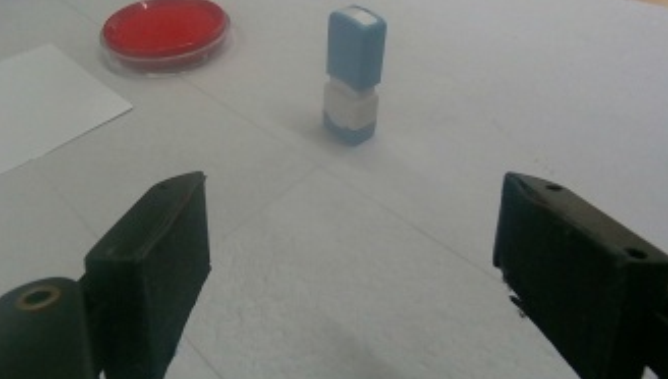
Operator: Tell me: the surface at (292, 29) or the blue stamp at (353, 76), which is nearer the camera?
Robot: The blue stamp at (353, 76) is in front.
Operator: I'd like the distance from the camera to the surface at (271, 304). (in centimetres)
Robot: Looks like 15.8 centimetres.
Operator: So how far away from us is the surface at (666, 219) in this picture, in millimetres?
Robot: Depth: 194 millimetres.
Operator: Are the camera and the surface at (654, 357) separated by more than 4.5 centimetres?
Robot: Yes
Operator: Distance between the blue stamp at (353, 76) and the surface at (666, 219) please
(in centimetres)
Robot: They're about 14.6 centimetres apart.
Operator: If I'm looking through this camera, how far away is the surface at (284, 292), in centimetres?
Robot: 16.2 centimetres.
